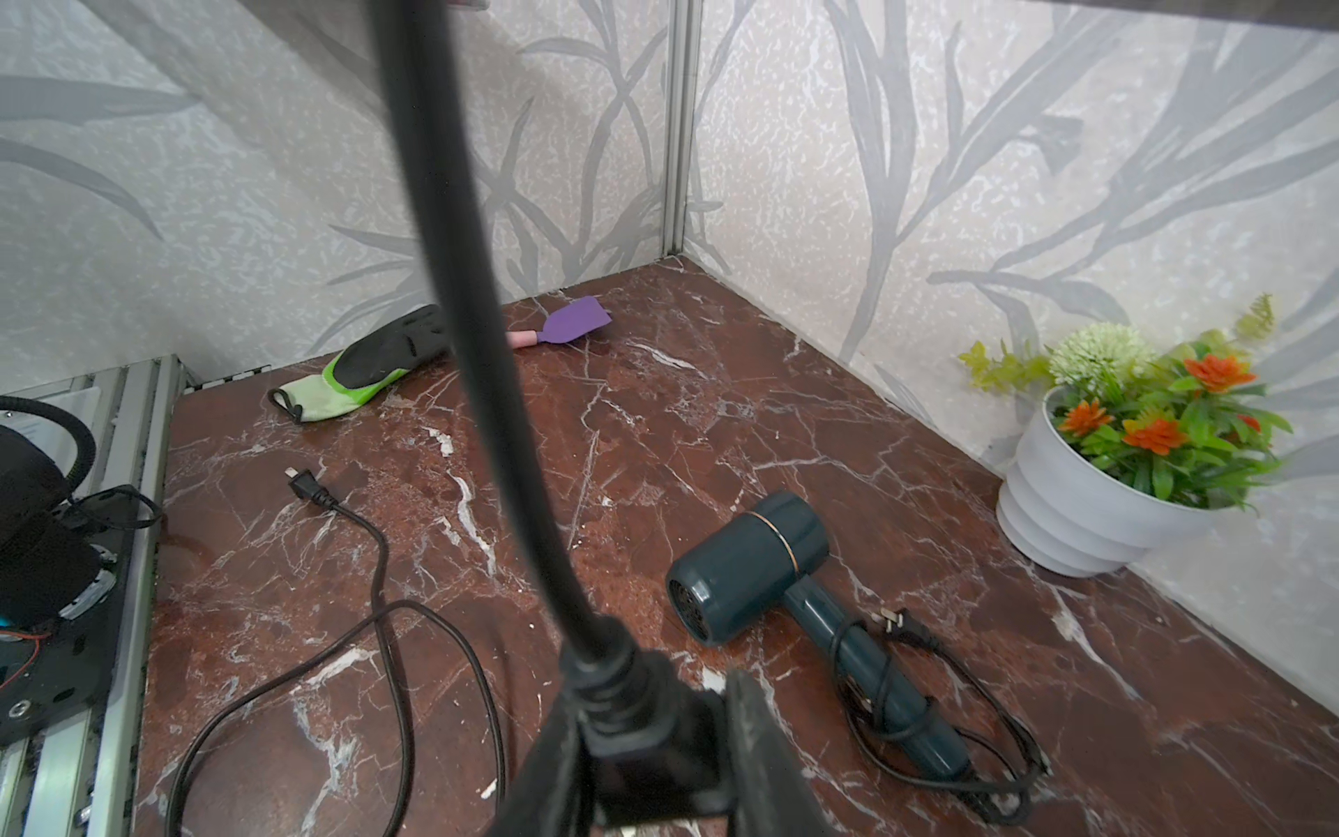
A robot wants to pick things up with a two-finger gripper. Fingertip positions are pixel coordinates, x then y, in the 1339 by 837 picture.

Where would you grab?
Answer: [[292, 510], [334, 481]]

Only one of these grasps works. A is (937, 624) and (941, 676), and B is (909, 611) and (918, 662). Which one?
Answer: B

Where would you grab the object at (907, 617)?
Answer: [[893, 656], [901, 605]]

